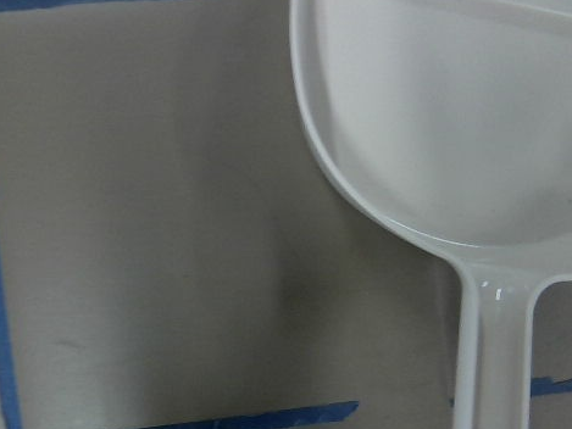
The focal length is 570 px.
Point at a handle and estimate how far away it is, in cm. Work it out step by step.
Position in the image: (498, 297)
Edge pixels: (454, 407), (528, 412)
Apparent size = √((528 - 454)² + (412 - 407)²) = 74 px
True size ≈ 3.3 cm
Distance = focal length · true size / apparent size = 570 · 3.3 / 74 = 25.4 cm
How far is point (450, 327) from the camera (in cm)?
31.8
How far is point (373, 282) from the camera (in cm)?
31.4
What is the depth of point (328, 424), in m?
0.314
